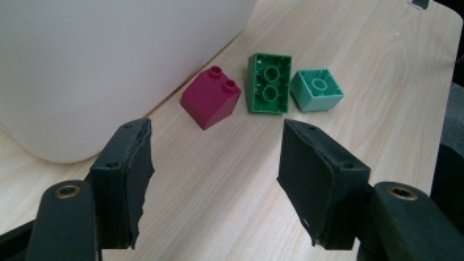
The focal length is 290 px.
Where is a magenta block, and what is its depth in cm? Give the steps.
Location: (210, 94)
Endpoints: (191, 114), (231, 80)
Size in pixels = √((231 - 191)² + (114 - 80)²) = 52 px
Actual size ≈ 4.1 cm
Depth = focal length · actual size / size in pixels = 290 · 4.1 / 52 = 22.9 cm
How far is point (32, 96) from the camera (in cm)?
12.9
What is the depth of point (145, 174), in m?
0.094
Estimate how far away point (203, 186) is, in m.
0.200
